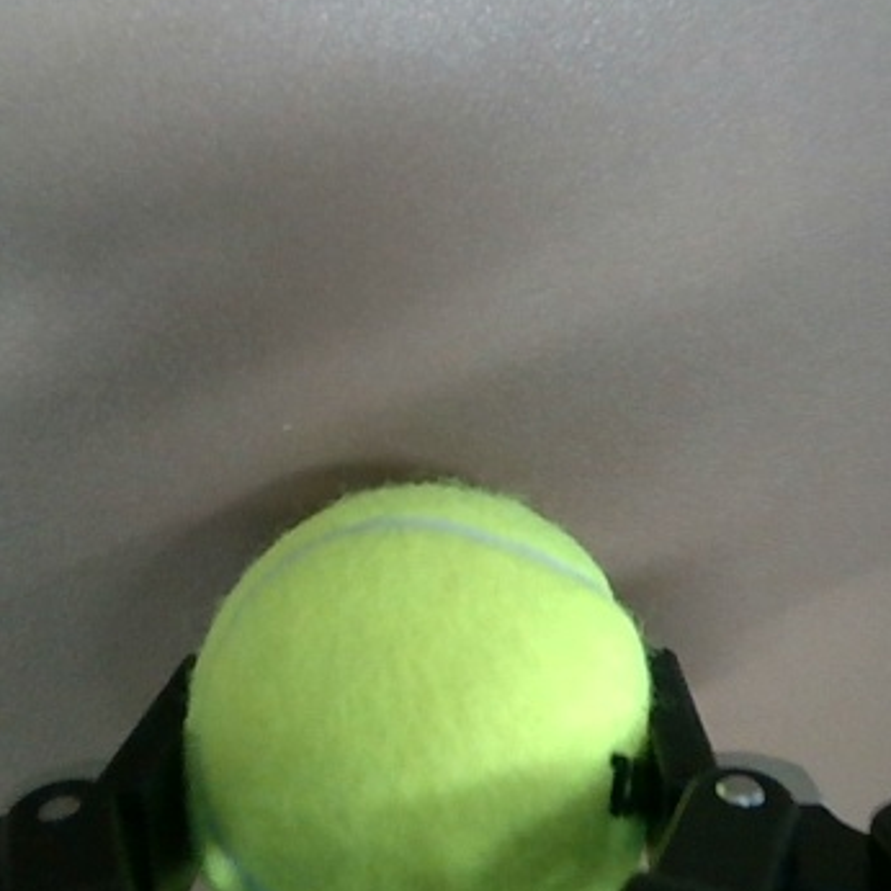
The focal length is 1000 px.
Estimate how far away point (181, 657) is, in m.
0.167
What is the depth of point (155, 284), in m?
0.151
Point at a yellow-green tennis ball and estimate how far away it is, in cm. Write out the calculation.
Location: (423, 675)
Endpoints: (189, 715), (647, 715)
Span in pixels = 647 - 189 = 458 px
Physical span: about 6.0 cm
Distance = focal length * physical span / span in pixels = 1000 * 6.0 / 458 = 13.1 cm
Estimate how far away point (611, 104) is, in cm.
15.4
